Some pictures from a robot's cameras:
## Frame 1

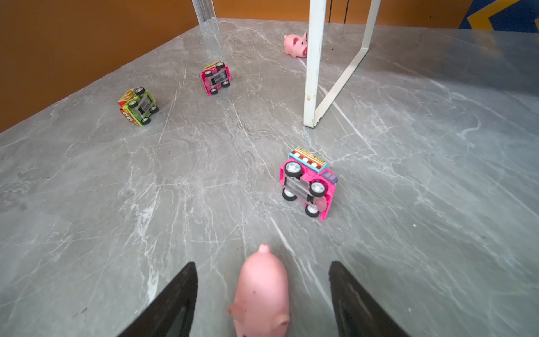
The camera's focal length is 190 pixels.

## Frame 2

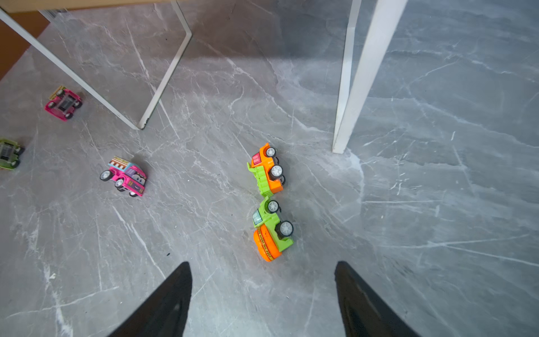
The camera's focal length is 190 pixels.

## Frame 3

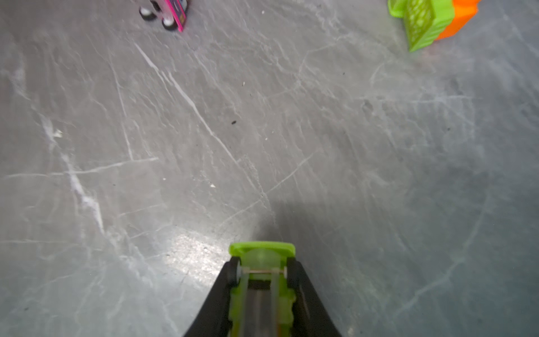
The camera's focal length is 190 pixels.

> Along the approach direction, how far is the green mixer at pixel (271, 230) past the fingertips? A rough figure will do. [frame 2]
The remaining forward travel before the fingers are even with the green mixer at pixel (271, 230) is 7cm.
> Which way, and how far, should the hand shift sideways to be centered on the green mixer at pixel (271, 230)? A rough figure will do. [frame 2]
Laterally, the green mixer at pixel (271, 230) lies away from the gripper tips by 1cm right.
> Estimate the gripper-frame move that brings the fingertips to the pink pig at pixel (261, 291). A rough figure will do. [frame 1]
Relative to the gripper's fingertips, the pink pig at pixel (261, 291) is positioned 0cm right, 2cm down and 0cm forward.
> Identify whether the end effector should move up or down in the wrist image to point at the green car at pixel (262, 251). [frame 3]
In my own camera frame, to point at the green car at pixel (262, 251) I have to go up.
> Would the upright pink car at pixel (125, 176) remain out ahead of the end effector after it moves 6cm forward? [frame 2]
yes
